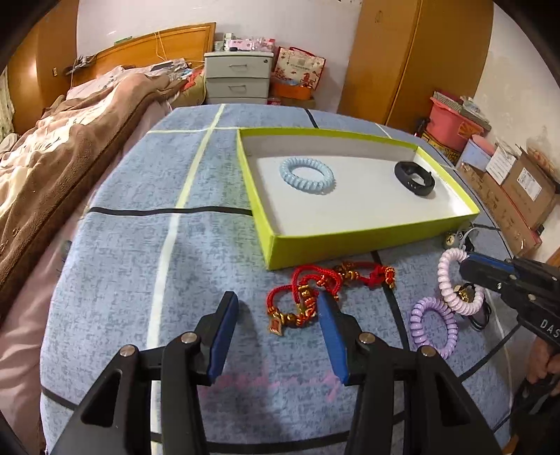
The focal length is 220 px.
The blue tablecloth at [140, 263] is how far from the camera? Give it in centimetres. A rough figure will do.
It's 13 cm away.
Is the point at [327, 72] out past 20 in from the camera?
yes
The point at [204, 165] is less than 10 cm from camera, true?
no
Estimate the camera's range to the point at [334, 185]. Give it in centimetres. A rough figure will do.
About 20 cm.
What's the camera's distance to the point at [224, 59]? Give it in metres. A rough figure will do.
It's roughly 0.86 m from the lens.
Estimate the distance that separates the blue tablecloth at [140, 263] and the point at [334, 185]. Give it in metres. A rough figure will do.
Somewhere around 0.18 m.
